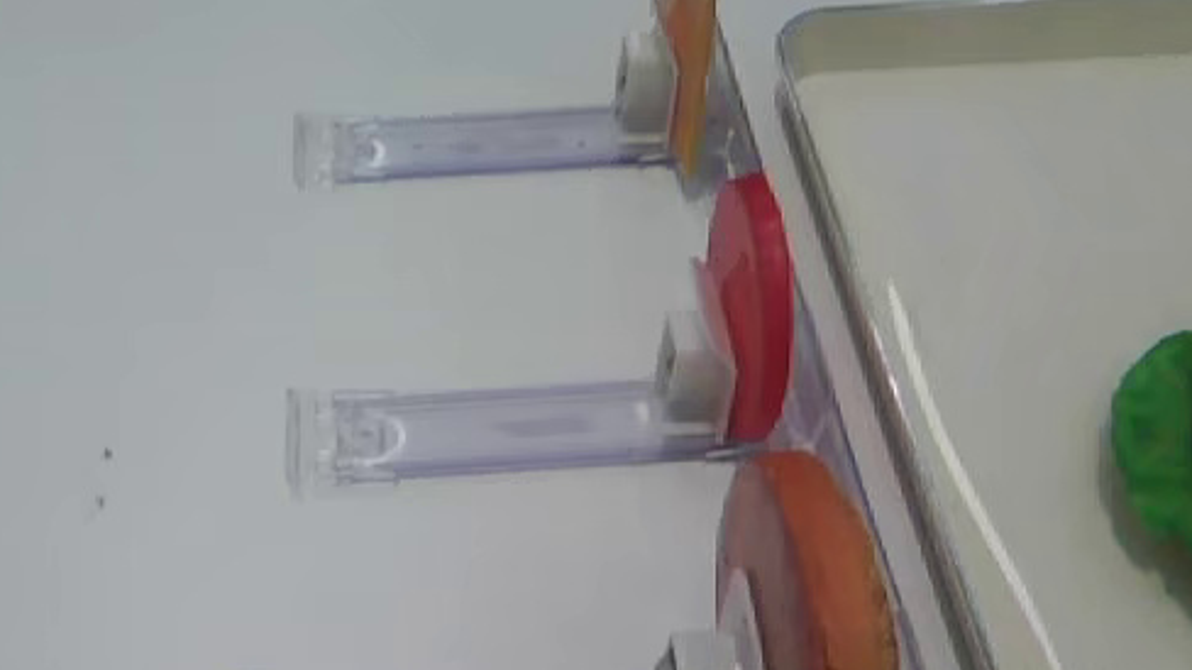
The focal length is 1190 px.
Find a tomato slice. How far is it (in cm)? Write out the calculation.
Location: (746, 260)
Edges: (739, 178), (768, 433)
Size in pixels = √((768 - 739)² + (433 - 178)²) = 257 px
Actual size ≈ 7.8 cm
Depth = focal length × actual size / size in pixels = 1190 × 7.8 / 257 = 36.1 cm
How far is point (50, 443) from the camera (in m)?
0.411
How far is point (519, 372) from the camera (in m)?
0.426
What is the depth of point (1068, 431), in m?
0.405
